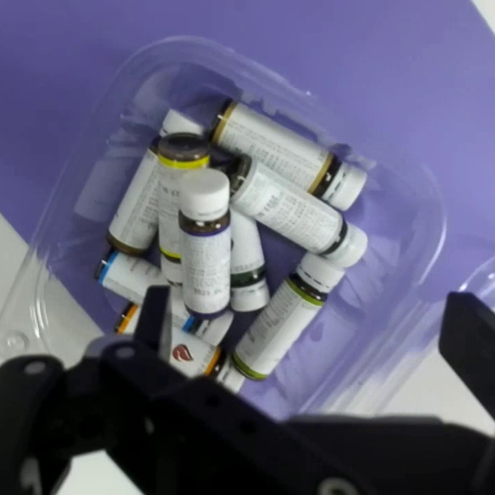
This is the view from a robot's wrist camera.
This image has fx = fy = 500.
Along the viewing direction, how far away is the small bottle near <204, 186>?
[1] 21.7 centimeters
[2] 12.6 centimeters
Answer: [1] 21.7 centimeters
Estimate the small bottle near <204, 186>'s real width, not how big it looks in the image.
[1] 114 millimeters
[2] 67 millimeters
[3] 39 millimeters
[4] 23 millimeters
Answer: [4] 23 millimeters
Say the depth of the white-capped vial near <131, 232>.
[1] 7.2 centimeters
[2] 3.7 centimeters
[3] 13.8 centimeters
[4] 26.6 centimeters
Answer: [4] 26.6 centimeters
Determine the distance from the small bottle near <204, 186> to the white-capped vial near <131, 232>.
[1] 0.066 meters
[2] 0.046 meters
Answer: [1] 0.066 meters
